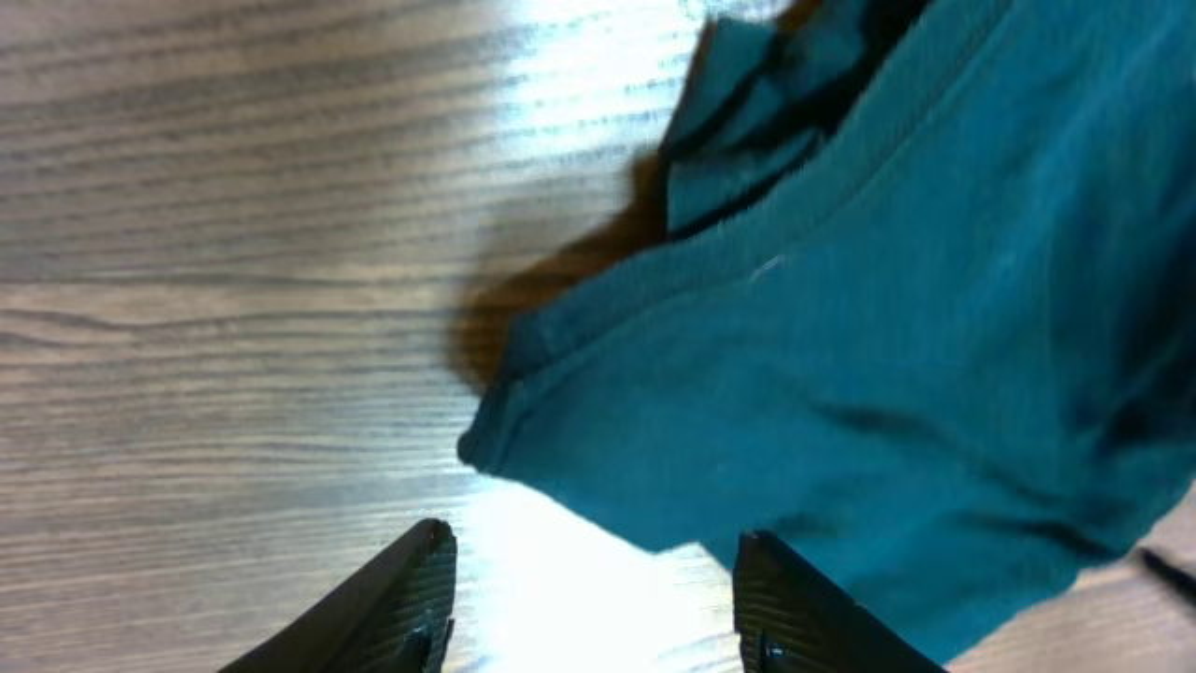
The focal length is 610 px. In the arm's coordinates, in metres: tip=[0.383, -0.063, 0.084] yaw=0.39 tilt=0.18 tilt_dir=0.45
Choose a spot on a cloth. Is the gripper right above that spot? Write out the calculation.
Cloth: pixel (879, 372)
Where the gripper would land: (549, 357)
Offset right in the image: about 0.102 m
Offset up in the image: about -0.018 m
Image right, in the arm's axes = (cos(yaw), sin(yaw)) = (cos(0.39), sin(0.39)) = (0.925, 0.380)
Image up, in the arm's axes = (-sin(yaw), cos(yaw)) = (-0.380, 0.925)
Move = offset right * image right + offset up * image up = 0.102 * (0.925, 0.380) + (-0.018) * (-0.380, 0.925) = (0.101, 0.022) m
Goal = tip + move = (0.383, -0.063) + (0.101, 0.022) = (0.484, -0.041) m
Length of the move = sqrt(0.101^2 + 0.022^2) = 0.103 m
Lined up (within 0.02 m)? 0.103 >= 0.02, so no
